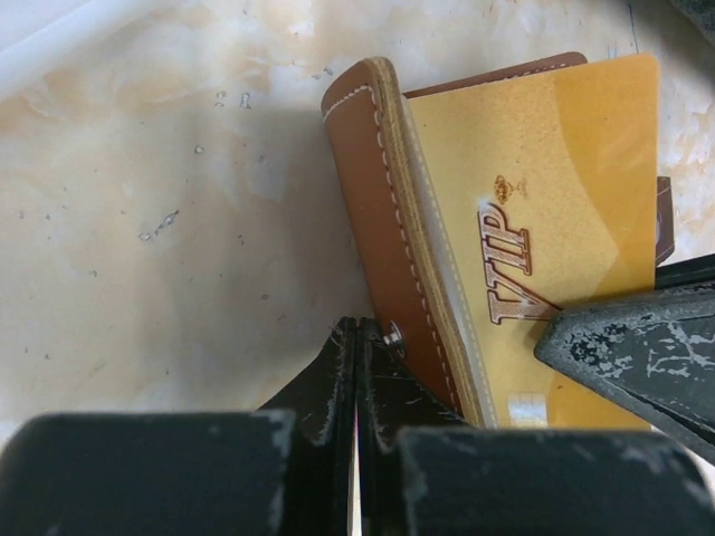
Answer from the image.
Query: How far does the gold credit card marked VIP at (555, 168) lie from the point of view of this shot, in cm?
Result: 8.9 cm
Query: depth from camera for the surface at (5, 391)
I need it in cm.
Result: 10.6 cm
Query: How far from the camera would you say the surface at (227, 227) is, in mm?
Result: 131 mm
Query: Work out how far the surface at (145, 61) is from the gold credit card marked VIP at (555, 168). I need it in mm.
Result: 98 mm
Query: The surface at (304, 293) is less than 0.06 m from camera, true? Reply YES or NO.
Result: NO
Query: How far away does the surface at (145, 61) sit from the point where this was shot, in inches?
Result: 4.6 in
